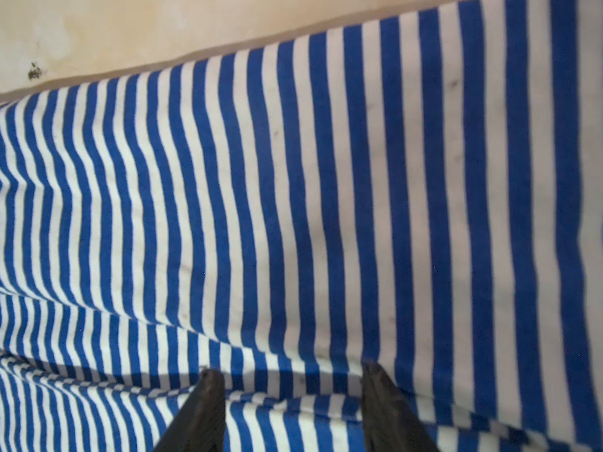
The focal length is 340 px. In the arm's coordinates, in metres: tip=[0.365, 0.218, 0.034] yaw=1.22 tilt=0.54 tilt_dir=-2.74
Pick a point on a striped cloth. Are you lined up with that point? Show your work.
Striped cloth: pixel (480, 194)
Spot straight below the gripper: (305, 357)
Gap right in the image ≈ 0.047 m
Gap up in the image ≈ 0.049 m
Image right, in the arm's axes = (cos(yaw), sin(yaw)) = (cos(1.22), sin(1.22)) = (0.344, 0.939)
Image up, in the arm's axes = (-sin(yaw), cos(yaw)) = (-0.939, 0.344)
Move = gap right * image right + gap up * image up = 0.047 * (0.344, 0.939) + 0.049 * (-0.939, 0.344) = (-0.030, 0.061) m
New position = tip + move = (0.365, 0.218) + (-0.030, 0.061) = (0.335, 0.279) m
Distance to move = sqrt((-0.030)^2 + 0.061^2) = 0.068 m
Lined up (within 0.02 m)? 0.068 >= 0.02, so no
